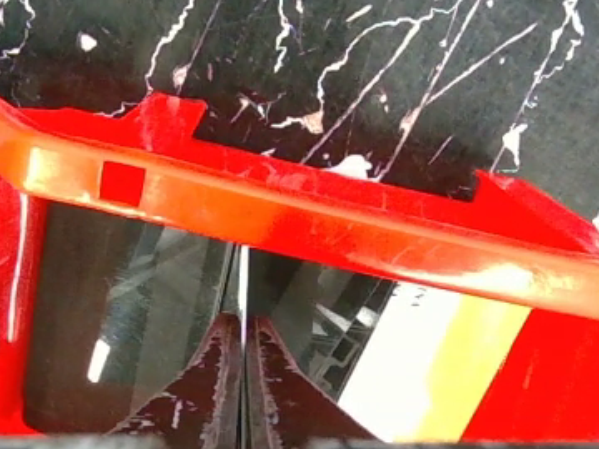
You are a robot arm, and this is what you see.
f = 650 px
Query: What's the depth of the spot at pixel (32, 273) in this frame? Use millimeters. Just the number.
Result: 170
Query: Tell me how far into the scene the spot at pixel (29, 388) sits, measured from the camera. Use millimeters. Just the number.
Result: 200
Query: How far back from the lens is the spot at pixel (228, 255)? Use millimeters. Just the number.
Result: 190
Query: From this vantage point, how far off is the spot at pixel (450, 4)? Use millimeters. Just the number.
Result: 182
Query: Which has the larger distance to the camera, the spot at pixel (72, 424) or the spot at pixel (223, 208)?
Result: spot at pixel (72, 424)
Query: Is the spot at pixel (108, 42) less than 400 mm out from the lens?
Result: Yes
